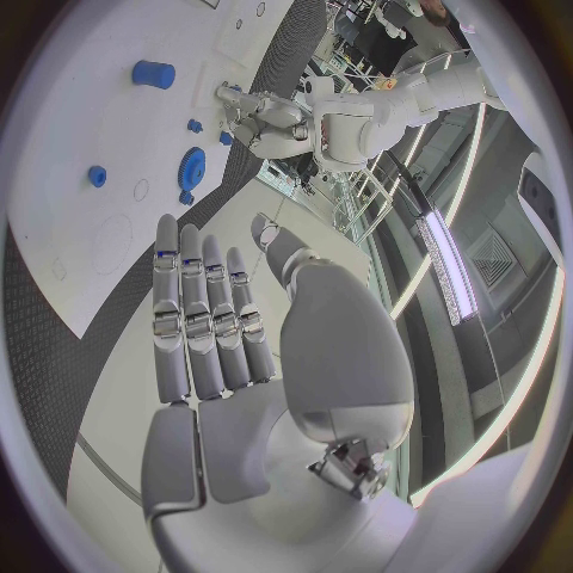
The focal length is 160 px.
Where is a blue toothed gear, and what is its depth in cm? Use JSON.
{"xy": [191, 170], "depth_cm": 21.3}
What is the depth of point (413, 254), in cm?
196.2
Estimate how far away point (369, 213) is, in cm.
315.3
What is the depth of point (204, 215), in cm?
41.0
